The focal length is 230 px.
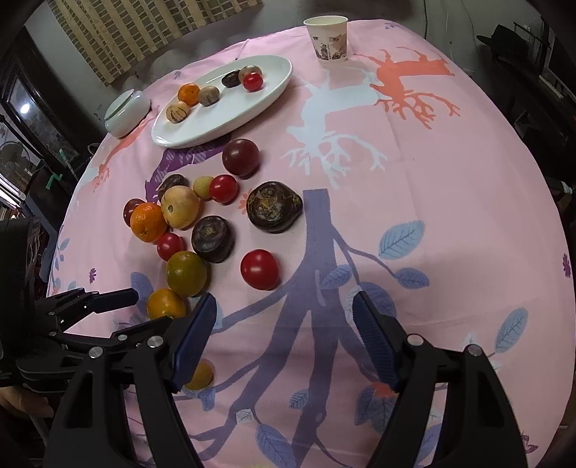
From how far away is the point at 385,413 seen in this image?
0.112 m

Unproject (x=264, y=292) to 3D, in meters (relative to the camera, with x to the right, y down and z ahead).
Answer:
(-0.020, 0.048, 0.183)

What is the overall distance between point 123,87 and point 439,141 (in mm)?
1501

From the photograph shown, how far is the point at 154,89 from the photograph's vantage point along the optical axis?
494 millimetres

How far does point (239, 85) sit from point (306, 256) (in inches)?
13.49

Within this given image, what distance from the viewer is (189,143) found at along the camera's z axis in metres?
0.256

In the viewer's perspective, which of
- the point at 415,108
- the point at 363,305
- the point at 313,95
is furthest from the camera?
the point at 313,95

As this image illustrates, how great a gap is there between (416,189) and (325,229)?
0.092 meters

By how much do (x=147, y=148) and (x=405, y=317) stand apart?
0.459 m

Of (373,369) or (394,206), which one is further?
(394,206)

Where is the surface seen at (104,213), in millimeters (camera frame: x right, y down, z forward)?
(-334, -39, 311)

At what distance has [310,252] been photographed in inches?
7.33

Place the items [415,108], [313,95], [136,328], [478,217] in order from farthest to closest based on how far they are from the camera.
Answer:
[313,95] > [415,108] > [478,217] > [136,328]

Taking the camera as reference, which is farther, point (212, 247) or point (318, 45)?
point (318, 45)

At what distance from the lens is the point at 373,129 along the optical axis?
21.6cm

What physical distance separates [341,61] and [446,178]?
0.908 ft

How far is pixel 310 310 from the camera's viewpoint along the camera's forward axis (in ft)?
0.546

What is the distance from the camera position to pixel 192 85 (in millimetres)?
329

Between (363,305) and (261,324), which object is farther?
(261,324)

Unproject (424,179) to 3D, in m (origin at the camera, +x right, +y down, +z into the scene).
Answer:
(0.127, -0.051, 0.178)

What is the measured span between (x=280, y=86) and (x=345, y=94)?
0.086m

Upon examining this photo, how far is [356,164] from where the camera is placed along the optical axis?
20.7cm

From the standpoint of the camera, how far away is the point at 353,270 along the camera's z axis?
17.0 cm
